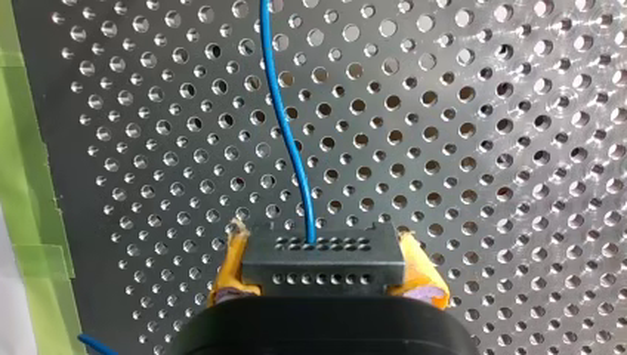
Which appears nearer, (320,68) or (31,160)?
(320,68)

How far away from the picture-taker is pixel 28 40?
26.8 cm

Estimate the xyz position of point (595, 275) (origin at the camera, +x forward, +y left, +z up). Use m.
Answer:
(0.272, -0.171, -0.052)

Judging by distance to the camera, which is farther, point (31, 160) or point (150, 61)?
point (31, 160)

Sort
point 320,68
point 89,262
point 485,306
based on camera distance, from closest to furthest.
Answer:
point 320,68 < point 485,306 < point 89,262

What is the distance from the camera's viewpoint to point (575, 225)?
0.265 metres

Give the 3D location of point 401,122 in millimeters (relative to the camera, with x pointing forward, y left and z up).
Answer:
(258, -50, 39)

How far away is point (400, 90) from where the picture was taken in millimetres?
252

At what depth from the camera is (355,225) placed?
28.1cm

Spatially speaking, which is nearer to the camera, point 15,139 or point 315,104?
point 315,104

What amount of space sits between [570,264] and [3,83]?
36.7 centimetres

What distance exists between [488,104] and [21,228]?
315 millimetres

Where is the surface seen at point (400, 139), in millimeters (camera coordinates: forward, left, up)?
(264, -50, 30)

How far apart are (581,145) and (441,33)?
101mm

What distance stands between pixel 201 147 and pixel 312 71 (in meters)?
0.083

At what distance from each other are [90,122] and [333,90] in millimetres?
153

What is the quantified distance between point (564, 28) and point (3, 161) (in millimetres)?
348

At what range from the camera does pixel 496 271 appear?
0.279 meters

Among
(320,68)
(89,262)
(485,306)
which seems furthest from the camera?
(89,262)

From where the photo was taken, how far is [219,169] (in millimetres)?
283

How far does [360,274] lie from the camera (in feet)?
0.347

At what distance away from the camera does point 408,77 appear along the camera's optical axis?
0.820ft

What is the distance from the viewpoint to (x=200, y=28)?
25.5cm
